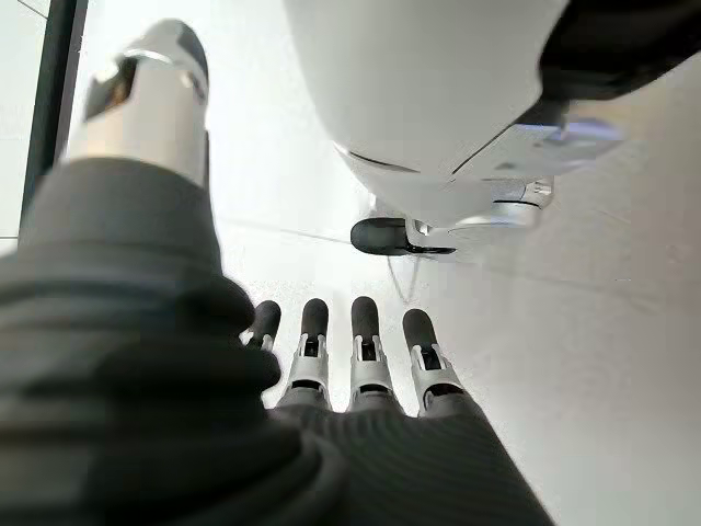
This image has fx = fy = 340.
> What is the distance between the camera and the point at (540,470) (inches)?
Estimated at 25.6 in.
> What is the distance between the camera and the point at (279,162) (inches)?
Estimated at 25.9 in.
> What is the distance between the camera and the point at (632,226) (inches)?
Estimated at 23.6 in.
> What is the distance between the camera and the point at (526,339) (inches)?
Estimated at 25.1 in.
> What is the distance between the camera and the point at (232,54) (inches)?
Estimated at 25.8 in.
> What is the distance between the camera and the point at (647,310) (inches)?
Estimated at 24.1 in.
